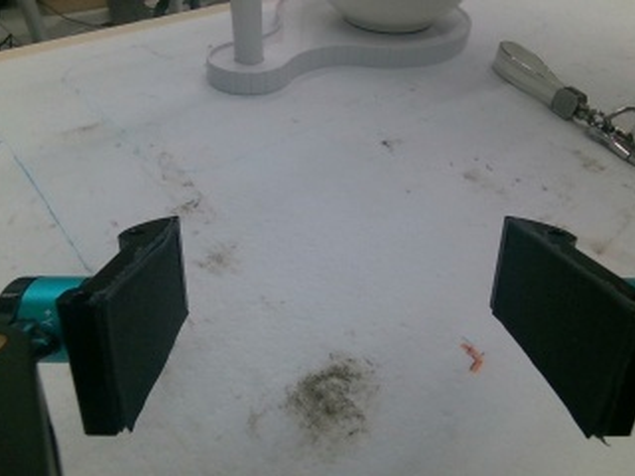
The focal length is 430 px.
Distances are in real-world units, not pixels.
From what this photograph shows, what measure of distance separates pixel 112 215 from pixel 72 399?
0.10 metres

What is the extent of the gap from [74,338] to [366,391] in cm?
10.4

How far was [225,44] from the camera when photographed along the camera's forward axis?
0.31 meters

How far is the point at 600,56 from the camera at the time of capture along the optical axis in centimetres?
37.0

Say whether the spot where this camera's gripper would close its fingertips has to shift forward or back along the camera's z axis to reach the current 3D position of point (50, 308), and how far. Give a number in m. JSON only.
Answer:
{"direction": "back", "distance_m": 0.039}

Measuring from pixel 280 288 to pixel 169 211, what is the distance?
7.1cm

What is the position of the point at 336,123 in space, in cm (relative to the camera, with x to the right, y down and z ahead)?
(1.1, -7.1, 26.8)

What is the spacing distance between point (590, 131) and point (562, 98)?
1.13 inches

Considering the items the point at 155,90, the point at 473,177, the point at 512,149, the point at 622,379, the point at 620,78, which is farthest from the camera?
the point at 620,78

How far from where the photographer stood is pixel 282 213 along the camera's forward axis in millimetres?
208

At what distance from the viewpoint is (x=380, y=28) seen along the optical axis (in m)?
0.34

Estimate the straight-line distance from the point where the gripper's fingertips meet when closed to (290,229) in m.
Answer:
0.09

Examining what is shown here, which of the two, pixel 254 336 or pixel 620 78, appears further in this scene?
pixel 620 78

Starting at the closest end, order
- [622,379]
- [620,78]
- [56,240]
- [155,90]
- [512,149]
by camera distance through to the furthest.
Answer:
[622,379], [56,240], [512,149], [155,90], [620,78]

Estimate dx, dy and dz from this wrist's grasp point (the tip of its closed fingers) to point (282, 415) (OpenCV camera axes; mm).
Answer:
(-17, 51, 26)

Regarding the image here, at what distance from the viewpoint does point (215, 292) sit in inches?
6.82

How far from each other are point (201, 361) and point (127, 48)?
0.943 feet

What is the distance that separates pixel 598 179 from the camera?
0.796 feet

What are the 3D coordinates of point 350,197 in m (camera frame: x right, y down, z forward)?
(0.016, -0.021, 0.220)

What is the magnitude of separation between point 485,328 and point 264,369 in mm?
86

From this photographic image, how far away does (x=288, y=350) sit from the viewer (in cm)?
15.7

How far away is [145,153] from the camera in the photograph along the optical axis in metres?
0.24

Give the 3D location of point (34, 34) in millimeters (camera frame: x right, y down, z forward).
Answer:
(-996, -717, 1468)

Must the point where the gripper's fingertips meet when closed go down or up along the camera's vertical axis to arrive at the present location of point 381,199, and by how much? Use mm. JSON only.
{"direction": "up", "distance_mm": 27}

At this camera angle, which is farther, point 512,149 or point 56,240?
point 512,149

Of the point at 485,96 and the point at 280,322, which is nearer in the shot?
the point at 280,322

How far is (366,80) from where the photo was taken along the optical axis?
313 millimetres
